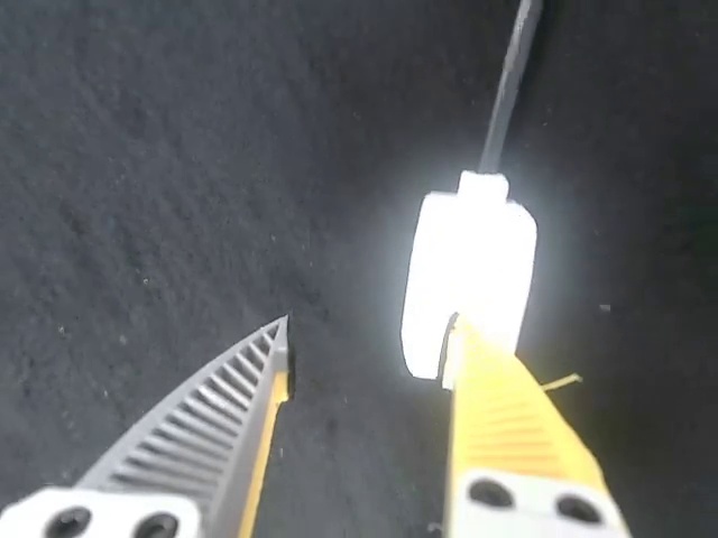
Need depth of the white block @ (466,263) from the camera. A rough figure will do. Roughly 14 cm.
Guess how far the point at (424,231) is from the lens. A rough figure will do. Roughly 15 cm.
Could you check which is nearer to the camera, the point at (425,409) or the point at (460,467)? The point at (460,467).
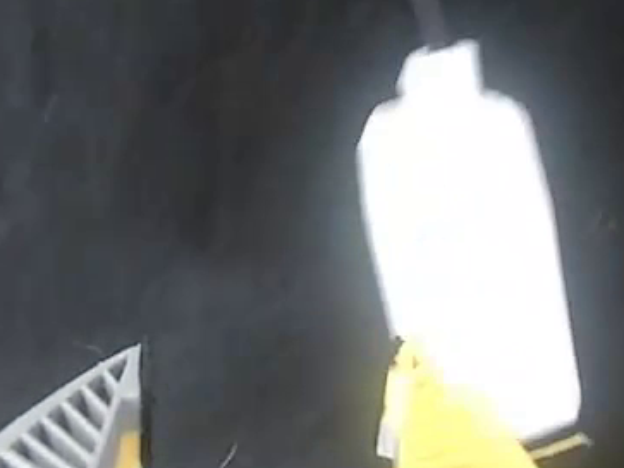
Need depth of the white socket @ (466,241) from the camera. A rough figure will do. Roughly 13 cm.
Guess how far the point at (336,322) is from the lens. A rough figure will do. Roughly 15 cm.
Could you check which is nearer to the camera, the point at (69,467) or the point at (315,403)? The point at (69,467).
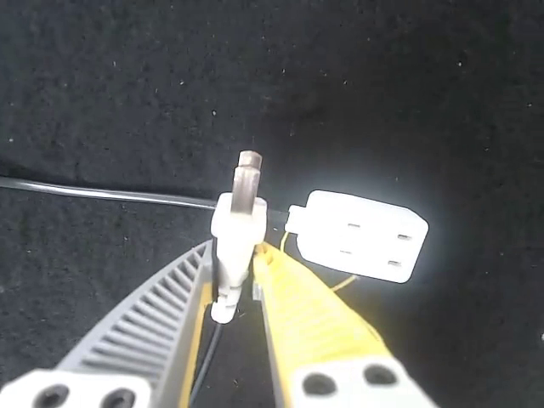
Need depth of the white outlet socket @ (360,235) from the camera. A rough figure will do. Roughly 16 cm.
Guess how far the white two-prong plug @ (237,223) is from the lens. A rough figure will do. Roughly 12 cm.
Could you check which is nearer to the camera, the point at (246,205) or the point at (503,47)? The point at (246,205).
